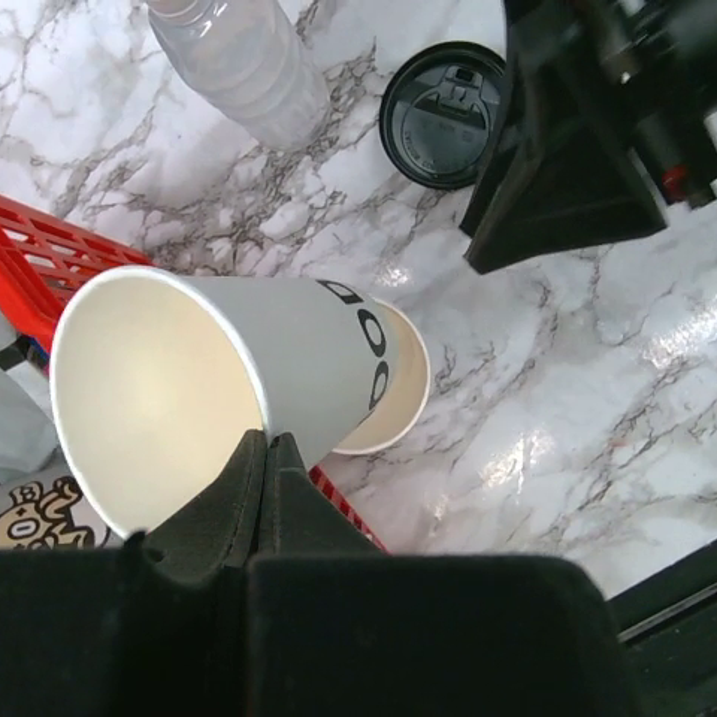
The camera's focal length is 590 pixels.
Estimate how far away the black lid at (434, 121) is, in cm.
37.4
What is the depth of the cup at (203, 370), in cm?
21.8
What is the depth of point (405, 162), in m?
0.402
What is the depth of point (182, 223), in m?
0.467
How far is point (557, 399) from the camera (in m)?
0.414
